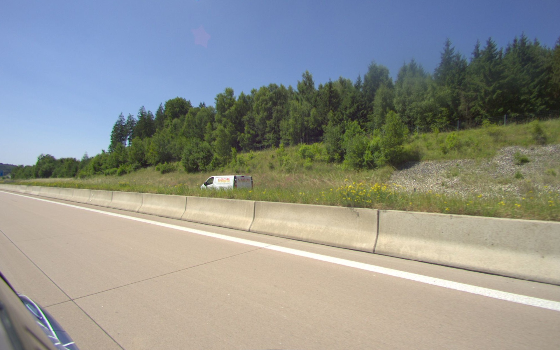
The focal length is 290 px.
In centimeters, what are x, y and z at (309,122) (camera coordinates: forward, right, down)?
(5582, 643, -958)

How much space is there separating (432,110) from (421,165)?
52.2 feet

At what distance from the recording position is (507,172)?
25.9 metres

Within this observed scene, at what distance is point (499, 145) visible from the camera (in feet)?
100

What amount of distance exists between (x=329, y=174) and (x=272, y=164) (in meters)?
11.6

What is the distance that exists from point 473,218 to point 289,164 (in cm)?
3980

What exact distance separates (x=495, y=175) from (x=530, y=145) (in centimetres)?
683

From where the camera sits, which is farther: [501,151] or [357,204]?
[501,151]

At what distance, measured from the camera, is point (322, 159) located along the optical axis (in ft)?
142

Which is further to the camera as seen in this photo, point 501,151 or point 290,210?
point 501,151

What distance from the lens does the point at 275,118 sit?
208ft

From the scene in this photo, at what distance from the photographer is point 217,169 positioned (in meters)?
55.8

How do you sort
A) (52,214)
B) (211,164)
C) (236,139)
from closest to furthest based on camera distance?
(52,214), (211,164), (236,139)

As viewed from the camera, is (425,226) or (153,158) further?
(153,158)

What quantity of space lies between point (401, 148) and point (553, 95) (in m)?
37.6

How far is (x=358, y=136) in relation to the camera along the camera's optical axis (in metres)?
35.9

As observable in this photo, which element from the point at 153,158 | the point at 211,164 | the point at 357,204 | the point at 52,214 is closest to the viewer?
the point at 357,204

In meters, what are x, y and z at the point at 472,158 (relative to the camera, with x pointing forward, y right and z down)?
(30.07, 20.37, -1.56)

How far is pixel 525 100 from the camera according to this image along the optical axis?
3943 centimetres

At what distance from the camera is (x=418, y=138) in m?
39.4

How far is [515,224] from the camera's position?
171 inches

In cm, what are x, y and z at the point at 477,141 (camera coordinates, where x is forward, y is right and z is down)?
(3221, 2237, -346)

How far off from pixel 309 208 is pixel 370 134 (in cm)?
4600
